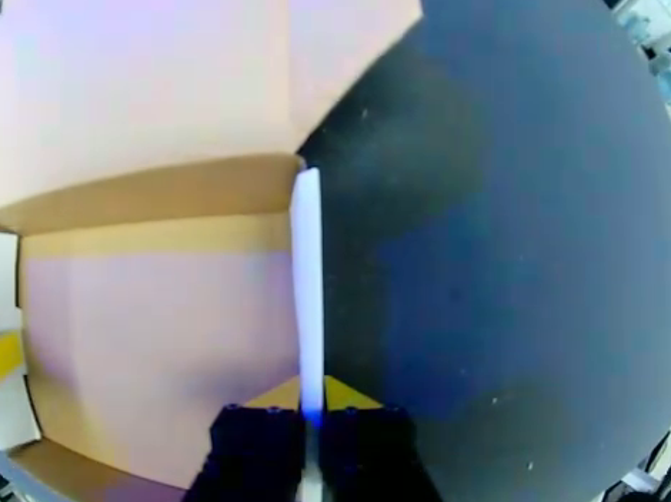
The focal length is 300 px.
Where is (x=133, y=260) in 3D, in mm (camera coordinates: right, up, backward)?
(-87, -3, -108)

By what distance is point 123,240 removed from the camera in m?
0.108

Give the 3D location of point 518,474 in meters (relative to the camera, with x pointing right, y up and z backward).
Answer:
(0.110, -0.124, -0.111)

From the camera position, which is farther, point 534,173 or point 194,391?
point 534,173

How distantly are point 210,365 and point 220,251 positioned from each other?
0.046m

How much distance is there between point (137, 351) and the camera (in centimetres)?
10.4

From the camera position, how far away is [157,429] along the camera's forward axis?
10.1cm

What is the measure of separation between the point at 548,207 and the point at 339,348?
125 mm

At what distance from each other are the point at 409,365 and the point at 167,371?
101 millimetres

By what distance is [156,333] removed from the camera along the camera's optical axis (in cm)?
10.5

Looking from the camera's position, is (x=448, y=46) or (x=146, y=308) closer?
(x=146, y=308)

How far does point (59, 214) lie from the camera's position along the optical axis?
85mm

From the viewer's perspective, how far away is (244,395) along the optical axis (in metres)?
0.106

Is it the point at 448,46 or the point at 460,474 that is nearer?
the point at 460,474

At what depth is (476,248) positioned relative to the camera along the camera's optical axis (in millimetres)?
120

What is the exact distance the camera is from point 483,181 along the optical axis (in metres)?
0.123

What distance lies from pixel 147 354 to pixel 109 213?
0.203ft

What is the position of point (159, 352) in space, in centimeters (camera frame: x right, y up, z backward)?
(-7.3, -4.3, -10.5)

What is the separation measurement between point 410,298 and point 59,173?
0.459ft

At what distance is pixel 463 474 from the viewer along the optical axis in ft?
0.357
